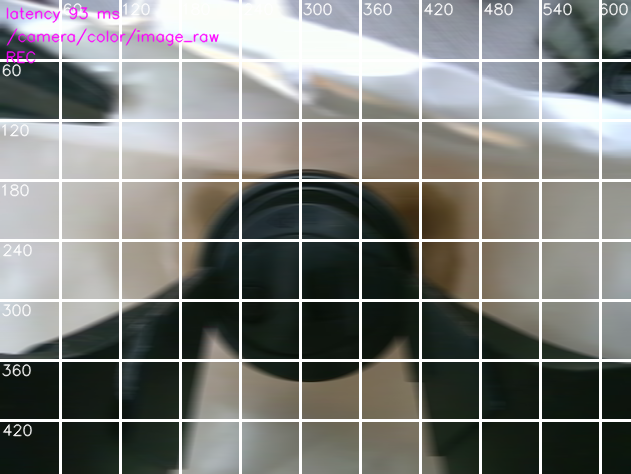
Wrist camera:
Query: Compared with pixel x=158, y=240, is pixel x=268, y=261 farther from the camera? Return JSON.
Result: {"value": false}
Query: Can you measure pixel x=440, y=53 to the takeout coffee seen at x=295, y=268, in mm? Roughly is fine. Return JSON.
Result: {"value_mm": 362}
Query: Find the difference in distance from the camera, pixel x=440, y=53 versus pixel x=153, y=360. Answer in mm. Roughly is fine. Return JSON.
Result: {"value_mm": 315}
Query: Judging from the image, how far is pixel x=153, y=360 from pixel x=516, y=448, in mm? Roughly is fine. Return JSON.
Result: {"value_mm": 79}
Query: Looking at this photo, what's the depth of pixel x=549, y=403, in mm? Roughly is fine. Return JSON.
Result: {"value_mm": 57}
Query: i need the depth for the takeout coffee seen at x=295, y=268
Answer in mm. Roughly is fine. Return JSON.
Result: {"value_mm": 140}
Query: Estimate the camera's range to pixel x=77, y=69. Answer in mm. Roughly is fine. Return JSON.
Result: {"value_mm": 92}
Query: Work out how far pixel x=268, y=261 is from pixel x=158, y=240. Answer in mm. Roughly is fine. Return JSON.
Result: {"value_mm": 189}
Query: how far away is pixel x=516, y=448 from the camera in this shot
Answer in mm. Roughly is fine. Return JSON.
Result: {"value_mm": 70}
